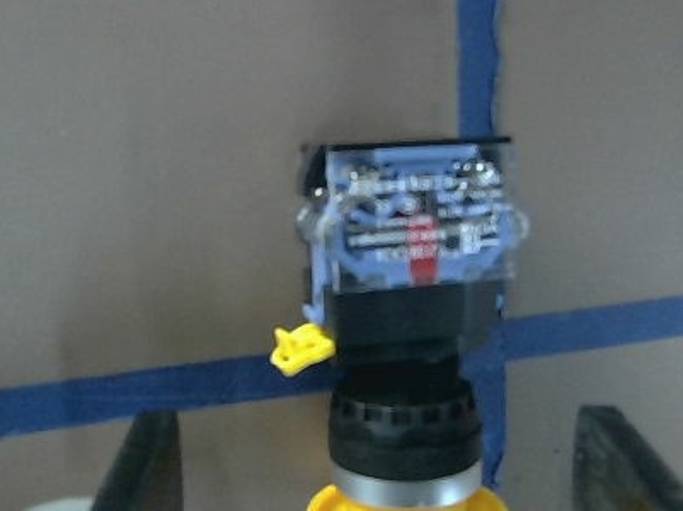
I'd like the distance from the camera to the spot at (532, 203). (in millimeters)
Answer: 173 mm.
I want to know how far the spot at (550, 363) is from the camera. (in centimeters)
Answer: 18.2 cm.
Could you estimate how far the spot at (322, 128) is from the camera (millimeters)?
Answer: 160 mm.
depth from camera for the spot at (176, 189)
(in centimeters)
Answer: 15.6 cm.
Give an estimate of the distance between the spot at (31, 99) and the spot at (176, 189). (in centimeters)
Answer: 3.1 cm.
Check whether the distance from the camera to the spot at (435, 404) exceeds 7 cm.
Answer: Yes.
